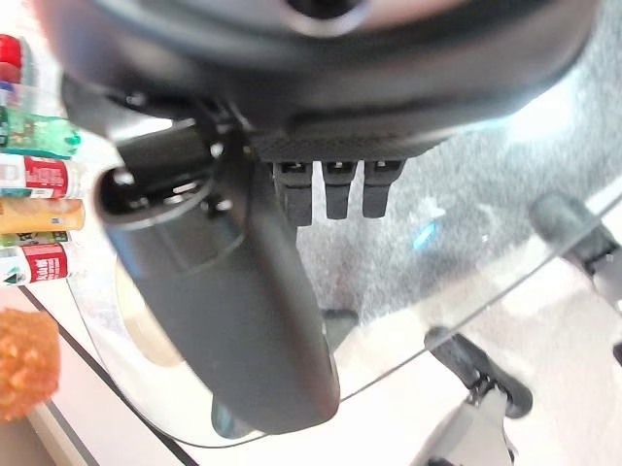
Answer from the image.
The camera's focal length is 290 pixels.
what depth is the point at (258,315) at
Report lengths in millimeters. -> The depth of the point at (258,315) is 67 mm.
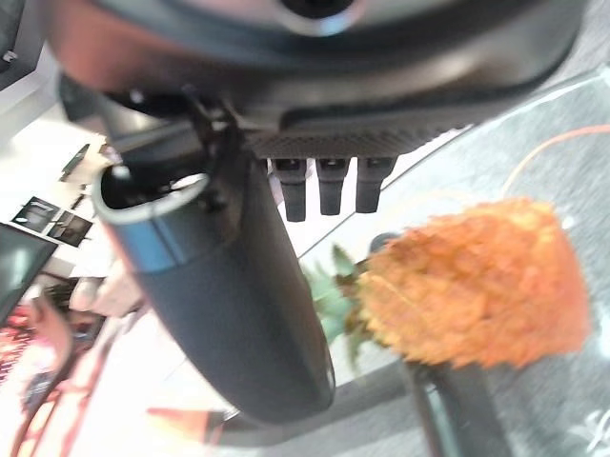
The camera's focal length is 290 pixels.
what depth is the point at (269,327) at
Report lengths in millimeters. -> The depth of the point at (269,327) is 67 mm.
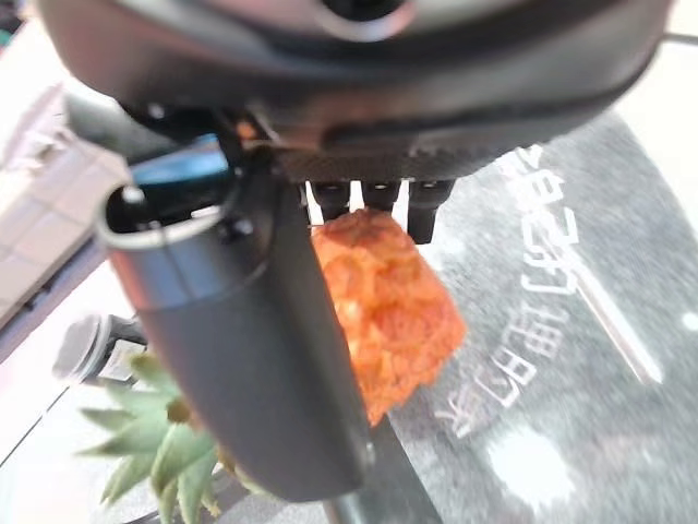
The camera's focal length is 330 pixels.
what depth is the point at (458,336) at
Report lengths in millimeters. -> The depth of the point at (458,336) is 120 mm.
